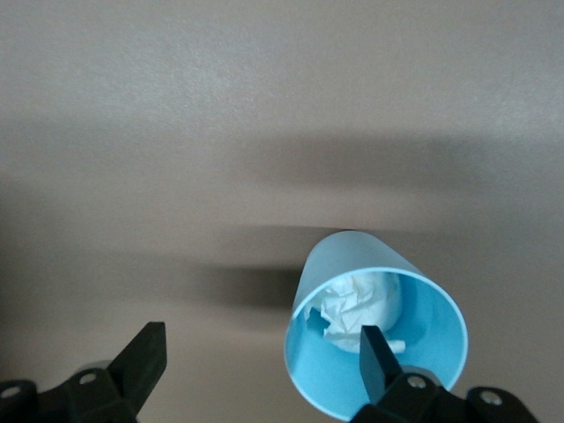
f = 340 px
### Now find how far the spot at pixel [360, 353] is from the crumpled white paper wad at [357, 310].
(A) 0.016 m (B) 0.024 m (C) 0.037 m
C

### What's the depth to the crumpled white paper wad at [357, 310]?
(A) 0.288 m (B) 0.185 m
B

### What is the depth value of the spot at pixel [360, 353]?
(A) 0.073 m (B) 0.035 m (C) 0.017 m (D) 0.150 m
D

